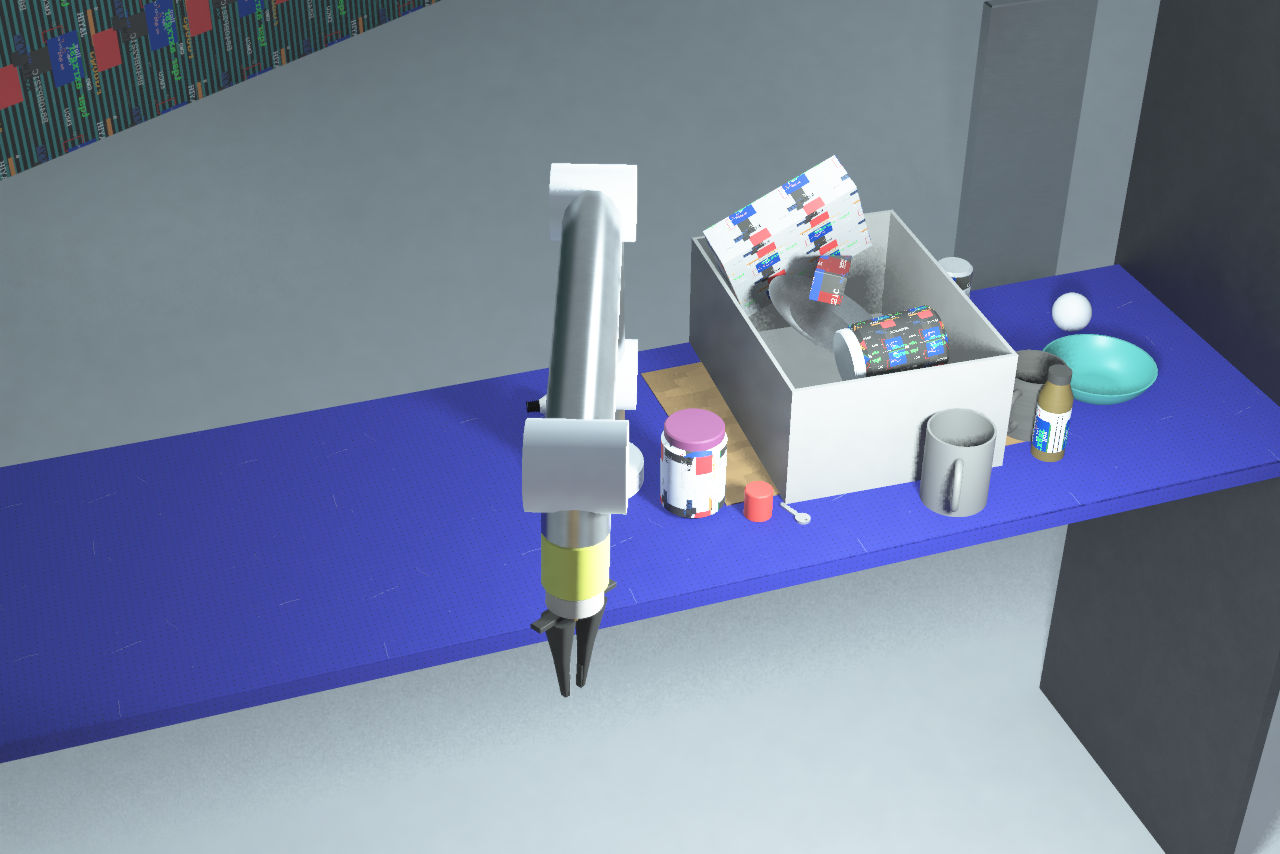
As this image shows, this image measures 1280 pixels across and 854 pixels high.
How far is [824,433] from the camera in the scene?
7.374 feet

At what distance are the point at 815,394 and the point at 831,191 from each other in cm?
30.5

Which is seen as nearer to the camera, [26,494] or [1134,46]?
[26,494]

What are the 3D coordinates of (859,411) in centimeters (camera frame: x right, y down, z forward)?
(27.1, -1.9, 224.4)

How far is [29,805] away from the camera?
10.073 ft

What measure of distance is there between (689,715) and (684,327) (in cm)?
132.2

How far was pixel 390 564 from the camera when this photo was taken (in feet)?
7.19

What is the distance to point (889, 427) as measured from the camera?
7.456 feet

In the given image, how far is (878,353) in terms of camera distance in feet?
7.41

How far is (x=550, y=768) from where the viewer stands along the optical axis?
10.325 ft

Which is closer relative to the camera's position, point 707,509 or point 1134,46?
point 707,509

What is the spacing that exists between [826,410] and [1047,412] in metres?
0.31

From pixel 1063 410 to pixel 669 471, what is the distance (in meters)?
0.52

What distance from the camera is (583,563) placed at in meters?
1.71

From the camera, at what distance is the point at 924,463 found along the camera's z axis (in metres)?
2.27

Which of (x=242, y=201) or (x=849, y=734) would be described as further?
(x=242, y=201)

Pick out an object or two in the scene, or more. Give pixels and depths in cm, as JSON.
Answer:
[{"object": "box", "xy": [830, 279], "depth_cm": 234.4}, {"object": "ball", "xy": [1072, 312], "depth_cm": 259.9}]

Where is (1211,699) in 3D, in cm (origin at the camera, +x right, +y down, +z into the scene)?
(87.3, 41.6, 277.7)
